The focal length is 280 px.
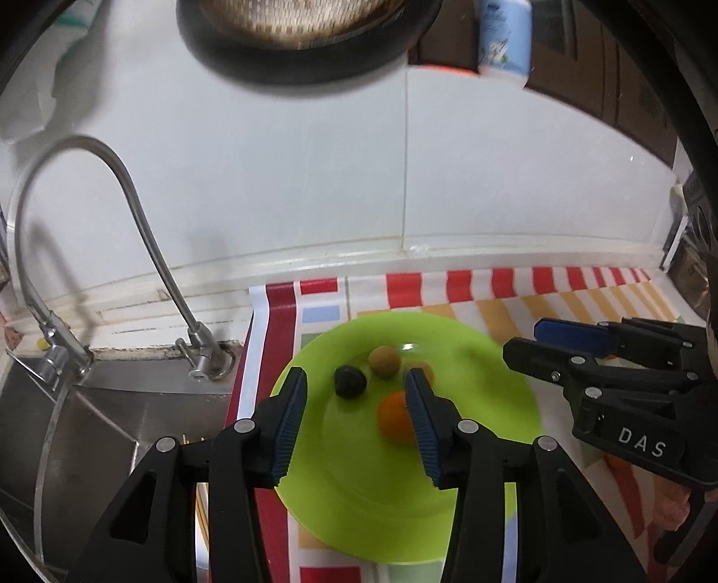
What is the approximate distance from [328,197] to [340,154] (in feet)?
0.151

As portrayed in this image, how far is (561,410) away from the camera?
19.1 cm

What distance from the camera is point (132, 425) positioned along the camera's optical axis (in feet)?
0.691

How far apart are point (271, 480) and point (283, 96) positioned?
0.262m

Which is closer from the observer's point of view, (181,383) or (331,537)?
(331,537)

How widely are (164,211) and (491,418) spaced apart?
0.376 meters

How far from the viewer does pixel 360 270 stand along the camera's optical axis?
0.301 meters

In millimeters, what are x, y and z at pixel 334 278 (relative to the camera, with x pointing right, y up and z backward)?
(-23, 28, -302)

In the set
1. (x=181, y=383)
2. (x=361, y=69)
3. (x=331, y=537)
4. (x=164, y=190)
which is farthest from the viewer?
(x=181, y=383)

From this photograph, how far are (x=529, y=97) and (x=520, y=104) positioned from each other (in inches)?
0.67

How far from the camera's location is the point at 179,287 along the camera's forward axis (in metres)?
0.290

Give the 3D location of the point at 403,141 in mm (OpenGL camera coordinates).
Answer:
(44, 153, -223)

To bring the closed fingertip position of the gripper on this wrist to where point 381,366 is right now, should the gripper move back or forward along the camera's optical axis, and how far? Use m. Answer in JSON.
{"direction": "forward", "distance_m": 0.091}

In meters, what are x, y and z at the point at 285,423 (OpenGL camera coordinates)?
(-0.024, -0.040, -0.085)

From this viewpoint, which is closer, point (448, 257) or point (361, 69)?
point (361, 69)

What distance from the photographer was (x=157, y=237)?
0.254 metres

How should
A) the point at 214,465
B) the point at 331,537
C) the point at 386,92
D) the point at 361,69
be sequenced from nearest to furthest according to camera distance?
the point at 214,465 < the point at 331,537 < the point at 361,69 < the point at 386,92

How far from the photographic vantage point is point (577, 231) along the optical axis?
0.305 m

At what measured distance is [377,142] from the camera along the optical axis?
0.732 feet

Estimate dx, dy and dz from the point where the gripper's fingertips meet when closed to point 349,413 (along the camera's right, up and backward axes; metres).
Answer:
(-0.005, -0.051, -0.076)

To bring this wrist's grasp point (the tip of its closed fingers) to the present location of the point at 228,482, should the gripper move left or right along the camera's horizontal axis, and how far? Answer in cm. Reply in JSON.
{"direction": "left", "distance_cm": 3.2}

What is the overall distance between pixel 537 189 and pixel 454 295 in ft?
0.570

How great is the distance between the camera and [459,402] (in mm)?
207

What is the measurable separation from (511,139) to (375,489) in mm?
345

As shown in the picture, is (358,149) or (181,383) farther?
(181,383)

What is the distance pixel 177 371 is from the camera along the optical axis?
0.264 metres

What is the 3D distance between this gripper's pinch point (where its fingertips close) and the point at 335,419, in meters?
0.092
